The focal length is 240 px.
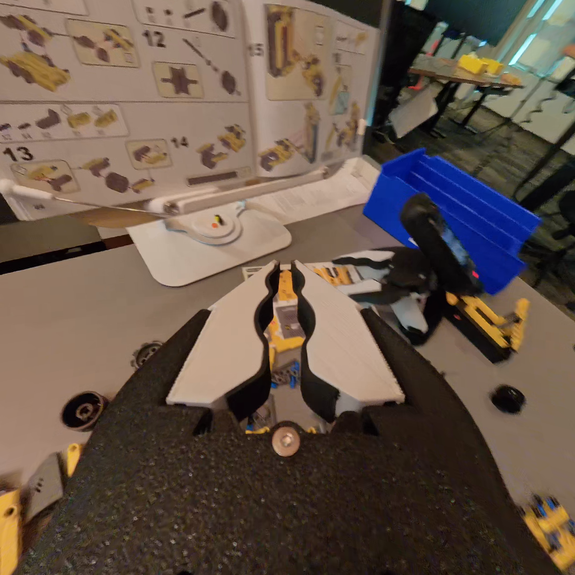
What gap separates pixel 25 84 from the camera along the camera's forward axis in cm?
13.6

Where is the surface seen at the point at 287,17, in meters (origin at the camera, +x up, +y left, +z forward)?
(0.217, 0.000, 0.194)

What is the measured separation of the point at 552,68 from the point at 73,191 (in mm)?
7345

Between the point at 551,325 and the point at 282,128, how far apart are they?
23.88 inches

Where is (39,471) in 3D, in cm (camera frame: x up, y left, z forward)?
(-14.4, 19.4, 18.9)

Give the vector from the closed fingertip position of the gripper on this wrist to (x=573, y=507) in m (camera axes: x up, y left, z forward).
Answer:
(-0.270, -0.333, 0.128)

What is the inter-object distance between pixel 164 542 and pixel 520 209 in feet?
2.297

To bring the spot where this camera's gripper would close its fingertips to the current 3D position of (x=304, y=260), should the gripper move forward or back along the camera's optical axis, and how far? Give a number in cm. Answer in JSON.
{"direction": "forward", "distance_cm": 25.0}

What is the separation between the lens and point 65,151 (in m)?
0.157

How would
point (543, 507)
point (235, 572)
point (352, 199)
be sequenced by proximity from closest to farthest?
point (235, 572), point (543, 507), point (352, 199)

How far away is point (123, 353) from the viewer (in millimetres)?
258

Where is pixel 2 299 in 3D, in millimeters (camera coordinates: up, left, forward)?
(-13, 305, 258)

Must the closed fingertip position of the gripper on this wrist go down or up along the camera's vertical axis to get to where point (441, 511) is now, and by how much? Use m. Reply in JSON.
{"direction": "down", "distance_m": 0.054}

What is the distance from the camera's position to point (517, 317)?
1.112ft

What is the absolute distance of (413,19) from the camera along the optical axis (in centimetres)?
138.3

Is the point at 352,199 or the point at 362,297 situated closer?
the point at 362,297

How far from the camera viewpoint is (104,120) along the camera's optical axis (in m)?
0.161

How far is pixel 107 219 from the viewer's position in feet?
0.631

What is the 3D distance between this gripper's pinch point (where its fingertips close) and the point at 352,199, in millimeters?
454

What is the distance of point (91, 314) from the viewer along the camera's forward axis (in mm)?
272

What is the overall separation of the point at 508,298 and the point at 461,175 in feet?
0.908

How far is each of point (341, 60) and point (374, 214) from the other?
0.296 metres

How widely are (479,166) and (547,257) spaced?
68.25 inches

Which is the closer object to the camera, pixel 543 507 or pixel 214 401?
pixel 214 401

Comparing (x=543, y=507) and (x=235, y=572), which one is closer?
(x=235, y=572)

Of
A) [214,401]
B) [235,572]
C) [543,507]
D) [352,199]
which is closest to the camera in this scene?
[235,572]

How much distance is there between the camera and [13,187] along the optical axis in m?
0.146
